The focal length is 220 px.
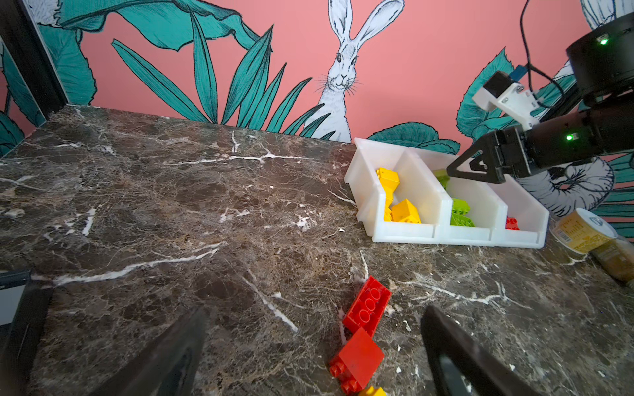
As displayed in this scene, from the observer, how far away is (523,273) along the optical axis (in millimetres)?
401

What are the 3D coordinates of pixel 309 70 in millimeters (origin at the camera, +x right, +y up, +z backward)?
(-3, 241, -472)

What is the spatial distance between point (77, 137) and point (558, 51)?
103.7cm

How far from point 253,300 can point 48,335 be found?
169 millimetres

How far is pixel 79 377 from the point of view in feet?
0.578

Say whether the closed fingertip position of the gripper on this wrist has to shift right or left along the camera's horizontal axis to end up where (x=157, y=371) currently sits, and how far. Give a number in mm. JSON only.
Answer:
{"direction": "left", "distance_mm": 47}

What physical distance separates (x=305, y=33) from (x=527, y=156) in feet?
1.329

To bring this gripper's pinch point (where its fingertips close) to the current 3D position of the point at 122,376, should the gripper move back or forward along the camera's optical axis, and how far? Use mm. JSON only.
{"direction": "back", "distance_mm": 34}

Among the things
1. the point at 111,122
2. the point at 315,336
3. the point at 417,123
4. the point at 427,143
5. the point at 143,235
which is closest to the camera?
the point at 315,336

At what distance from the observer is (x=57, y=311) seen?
199 mm

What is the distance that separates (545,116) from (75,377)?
1.077 meters

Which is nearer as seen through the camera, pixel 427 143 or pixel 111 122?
pixel 111 122

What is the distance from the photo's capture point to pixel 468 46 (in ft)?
1.655

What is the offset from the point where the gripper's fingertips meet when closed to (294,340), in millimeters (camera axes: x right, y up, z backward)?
(-18, -96, -138)

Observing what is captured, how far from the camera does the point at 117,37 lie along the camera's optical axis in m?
0.377

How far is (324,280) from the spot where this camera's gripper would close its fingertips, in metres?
0.202

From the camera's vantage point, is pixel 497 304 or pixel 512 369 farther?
pixel 497 304

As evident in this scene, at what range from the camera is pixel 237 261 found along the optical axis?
276 millimetres

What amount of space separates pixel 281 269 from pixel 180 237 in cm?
13.1

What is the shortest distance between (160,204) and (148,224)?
0.033 meters

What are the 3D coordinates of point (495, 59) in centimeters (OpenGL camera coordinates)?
(44.7, 30.1, -53.8)

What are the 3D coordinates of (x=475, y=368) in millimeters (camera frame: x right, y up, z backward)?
(48, -49, -65)

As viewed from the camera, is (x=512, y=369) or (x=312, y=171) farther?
(x=312, y=171)

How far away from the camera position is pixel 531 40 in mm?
526

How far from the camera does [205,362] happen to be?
7.97 inches

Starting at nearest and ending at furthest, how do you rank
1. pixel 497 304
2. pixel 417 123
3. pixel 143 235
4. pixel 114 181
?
pixel 143 235 → pixel 114 181 → pixel 497 304 → pixel 417 123

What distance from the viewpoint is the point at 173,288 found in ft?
0.775
